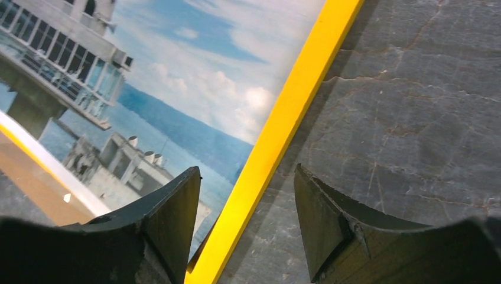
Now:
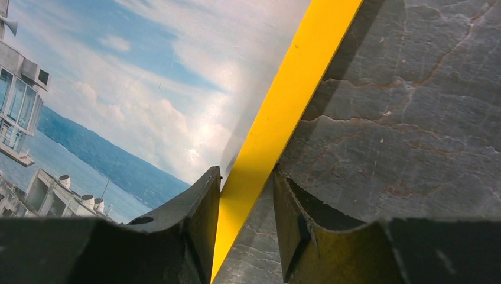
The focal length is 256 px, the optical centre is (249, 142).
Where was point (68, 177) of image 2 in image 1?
[135, 138]
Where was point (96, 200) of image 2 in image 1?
[156, 155]
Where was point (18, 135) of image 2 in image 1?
[102, 106]
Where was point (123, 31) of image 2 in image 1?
[193, 25]
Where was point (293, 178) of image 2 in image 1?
[313, 127]
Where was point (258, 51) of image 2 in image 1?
[289, 33]
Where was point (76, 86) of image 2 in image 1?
[152, 66]
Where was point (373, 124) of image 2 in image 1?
[374, 80]
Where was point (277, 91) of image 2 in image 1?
[303, 54]
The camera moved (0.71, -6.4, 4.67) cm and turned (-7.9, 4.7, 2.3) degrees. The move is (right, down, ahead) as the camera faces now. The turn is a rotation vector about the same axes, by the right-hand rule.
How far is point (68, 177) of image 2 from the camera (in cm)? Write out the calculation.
Same point in image 1: (135, 138)
Lens distortion: small
With the camera's turn undone = (135, 138) rotated by (7.9, -4.7, -2.3) degrees = (107, 107)
Shift in y = 107 - 177 = -70 px
Pixels from centre = 107 - 142 = -35 px
Depth = (focal length * move down - pixels from centre * move ahead) / shift = (256 * (-6.4) - (-35) * 4.67) / (-70) = (-1638.4 - (-163.45)) / (-70) = -1474.95 / (-70) = 21.1 cm
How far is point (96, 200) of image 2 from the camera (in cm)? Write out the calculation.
Same point in image 1: (156, 155)
Lens distortion: small
With the camera's turn undone = (156, 155) rotated by (7.9, -4.7, -2.3) degrees = (131, 124)
Shift in y = 124 - 200 = -76 px
Pixels from centre = 124 - 142 = -18 px
Depth = (focal length * move down - pixels from centre * move ahead) / shift = (256 * (-6.4) - (-18) * 4.67) / (-76) = (-1638.4 - (-84.06)) / (-76) = -1554.34 / (-76) = 20.5 cm
